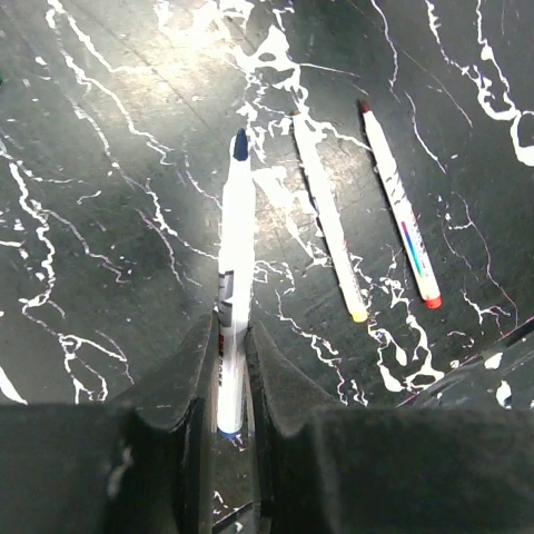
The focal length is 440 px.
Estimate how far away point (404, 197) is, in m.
0.250
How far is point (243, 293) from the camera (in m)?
0.124
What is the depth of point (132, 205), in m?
0.236
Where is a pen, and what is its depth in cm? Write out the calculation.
Pixel: (399, 205)
Edges: (365, 101), (435, 307)
Span in the image = sqrt((435 - 365)^2 + (307 - 101)^2) = 218 px
True span: about 13.2 cm
Distance = focal length * true span / span in the image = 440 * 13.2 / 218 = 26.6 cm
